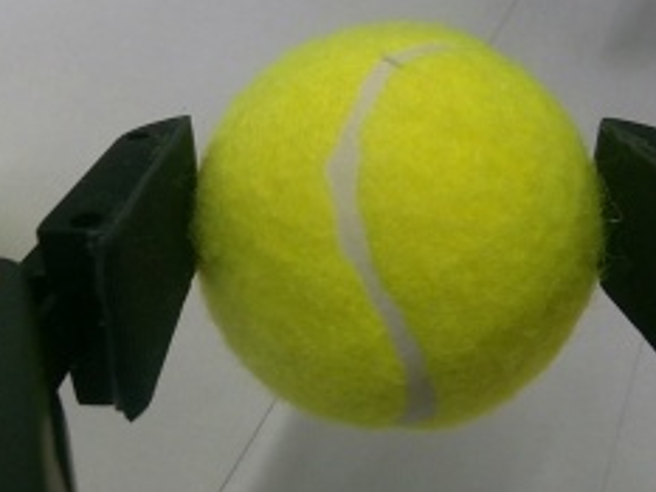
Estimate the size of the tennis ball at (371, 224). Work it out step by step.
Actual span ≈ 6.6 cm
Opposite edges: (195, 224), (601, 224)
Span in the image = 601 − 195 = 406 px
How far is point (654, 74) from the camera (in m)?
0.266
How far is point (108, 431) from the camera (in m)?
0.163
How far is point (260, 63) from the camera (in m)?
0.246
